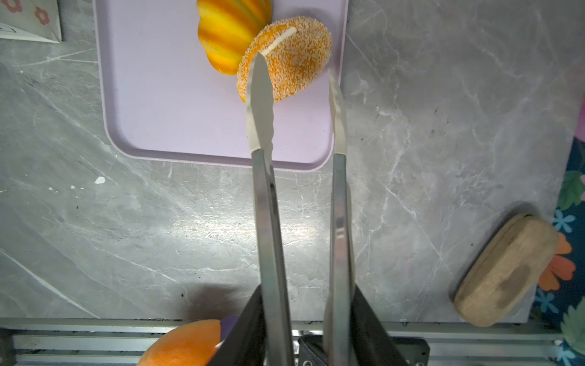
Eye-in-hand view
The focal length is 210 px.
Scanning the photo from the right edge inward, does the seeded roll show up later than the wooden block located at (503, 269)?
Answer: Yes.
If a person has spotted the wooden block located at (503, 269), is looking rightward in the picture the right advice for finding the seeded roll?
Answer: No.
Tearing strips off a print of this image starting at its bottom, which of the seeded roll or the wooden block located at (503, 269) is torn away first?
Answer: The wooden block.
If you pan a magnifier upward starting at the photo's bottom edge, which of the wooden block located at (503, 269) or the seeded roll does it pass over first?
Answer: The wooden block.
